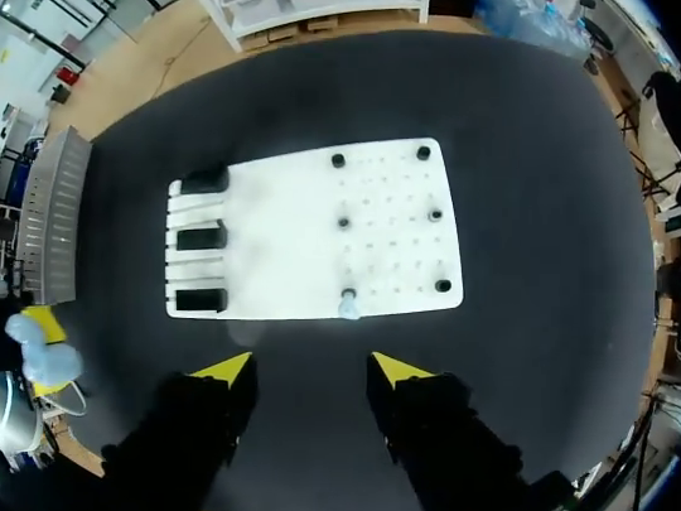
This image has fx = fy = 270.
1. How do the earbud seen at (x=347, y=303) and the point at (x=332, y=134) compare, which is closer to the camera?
The nearer one is the earbud seen at (x=347, y=303).
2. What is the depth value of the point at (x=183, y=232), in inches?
Close to 9.0 in.
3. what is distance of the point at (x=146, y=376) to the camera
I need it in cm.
About 24.9 cm from the camera.
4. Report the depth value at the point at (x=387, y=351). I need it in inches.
The point at (x=387, y=351) sits about 8.8 in away.
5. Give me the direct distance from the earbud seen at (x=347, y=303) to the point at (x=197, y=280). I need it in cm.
It comes to 16.0 cm.
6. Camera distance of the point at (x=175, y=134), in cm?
Around 28.1 cm.
